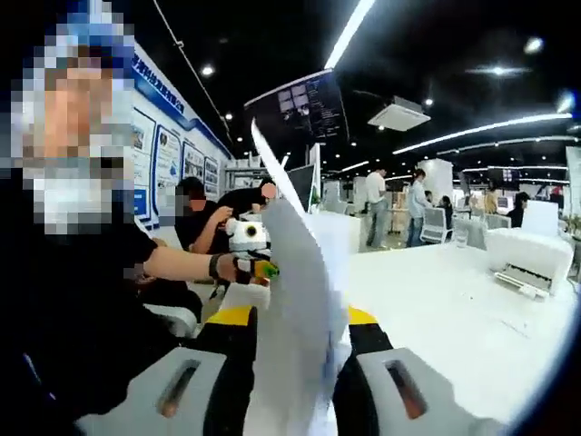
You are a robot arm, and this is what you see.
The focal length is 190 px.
(1) How far is the spot at (221, 133) from where the picture was taken in meters?
Solution: 4.12 m
(2) Tell me the distance between the spot at (319, 65) and the spot at (232, 184). Give it in meters.
Solution: 4.07 m
(3) Using depth, how far is the spot at (148, 198) from the spot at (423, 138) in meters?
Solution: 5.57 m
(4) How far is the spot at (232, 184) from where the picture was taken in meters?
Solution: 5.33 m
(5) How far does the spot at (338, 157) lie from the point of view of this shot in meters?
Solution: 5.32 m
